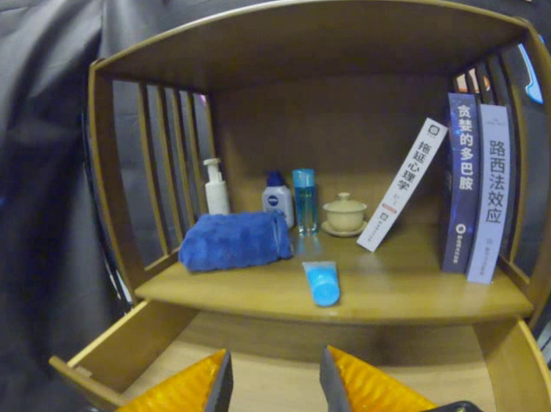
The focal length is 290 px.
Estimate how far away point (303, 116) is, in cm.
53.9
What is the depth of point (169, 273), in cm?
42.9
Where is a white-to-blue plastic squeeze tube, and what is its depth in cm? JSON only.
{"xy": [319, 269], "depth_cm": 36.6}
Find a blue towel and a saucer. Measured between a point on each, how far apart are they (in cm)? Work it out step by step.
Blue towel: pixel (233, 241), depth ~ 41.6 cm
Saucer: pixel (326, 228), depth ~ 54.4 cm
Offset in the image plane ~ 16.2 cm
Depth offset = 54.4 - 41.6 = 12.8 cm
Distance = sqrt(offset in the image plane**2 + depth offset**2) = sqrt(16.2**2 + 12.8**2) = 20.6 cm
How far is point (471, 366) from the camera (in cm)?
29.2
